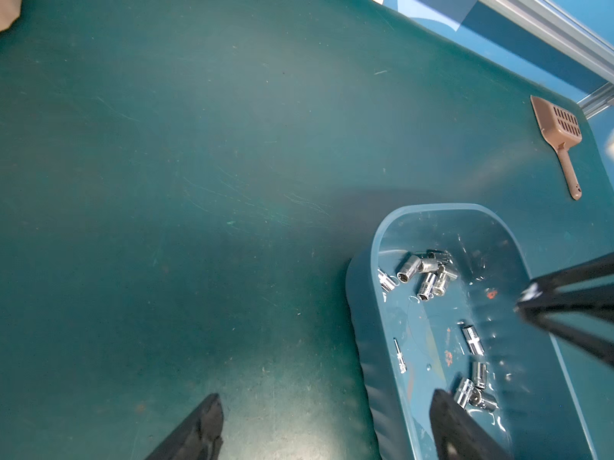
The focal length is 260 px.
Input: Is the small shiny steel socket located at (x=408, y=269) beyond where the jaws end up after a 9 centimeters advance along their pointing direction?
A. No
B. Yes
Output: B. Yes
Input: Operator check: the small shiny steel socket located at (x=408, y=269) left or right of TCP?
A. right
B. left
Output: A. right
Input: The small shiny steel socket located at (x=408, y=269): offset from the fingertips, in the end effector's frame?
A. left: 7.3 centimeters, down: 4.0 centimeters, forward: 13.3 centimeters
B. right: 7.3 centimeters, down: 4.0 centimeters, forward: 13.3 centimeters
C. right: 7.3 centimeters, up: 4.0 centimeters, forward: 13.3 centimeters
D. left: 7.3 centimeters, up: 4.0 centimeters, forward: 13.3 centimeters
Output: B. right: 7.3 centimeters, down: 4.0 centimeters, forward: 13.3 centimeters
